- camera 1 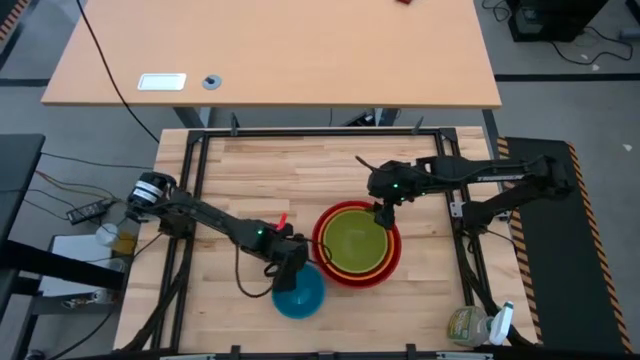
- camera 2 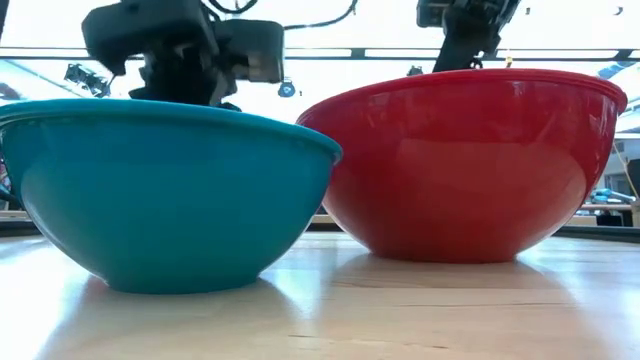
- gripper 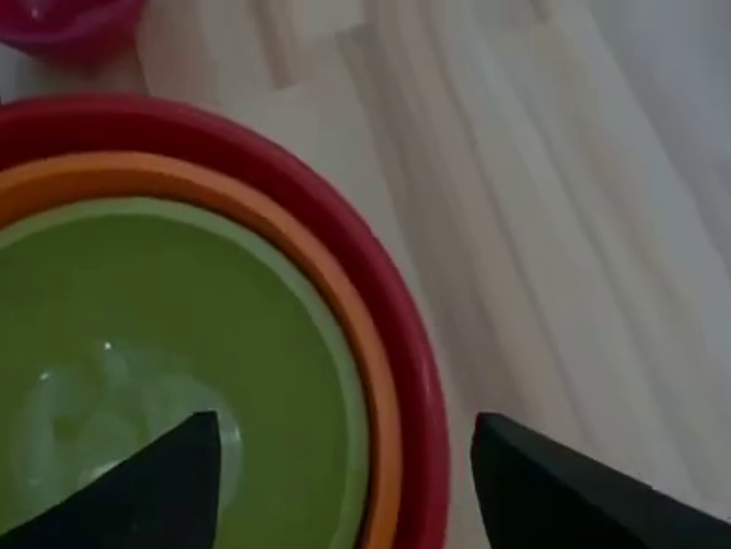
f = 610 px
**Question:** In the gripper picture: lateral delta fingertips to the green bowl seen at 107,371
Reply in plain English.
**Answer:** My estimate is 8.9 centimetres to the left.

